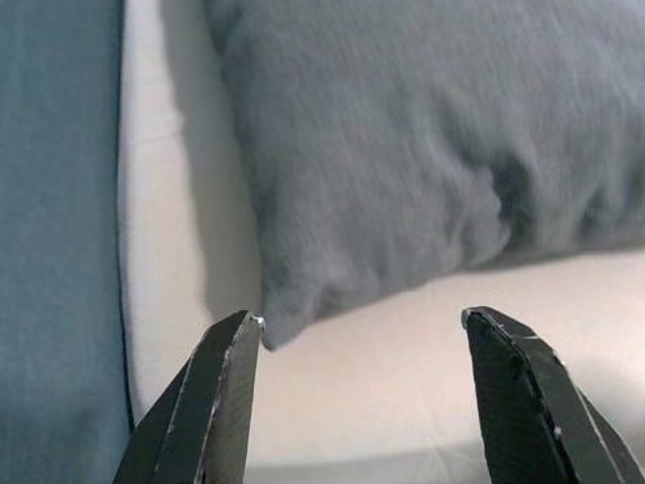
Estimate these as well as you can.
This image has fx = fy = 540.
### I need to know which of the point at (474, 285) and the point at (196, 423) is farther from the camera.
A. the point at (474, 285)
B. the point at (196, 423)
A.

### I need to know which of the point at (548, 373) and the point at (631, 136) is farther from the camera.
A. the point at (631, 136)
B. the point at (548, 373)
A.

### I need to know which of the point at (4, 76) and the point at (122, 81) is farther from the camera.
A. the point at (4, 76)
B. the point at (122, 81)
B.

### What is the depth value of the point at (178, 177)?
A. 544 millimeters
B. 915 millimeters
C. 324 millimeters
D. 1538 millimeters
C.

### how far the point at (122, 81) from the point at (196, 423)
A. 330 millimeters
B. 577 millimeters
A.

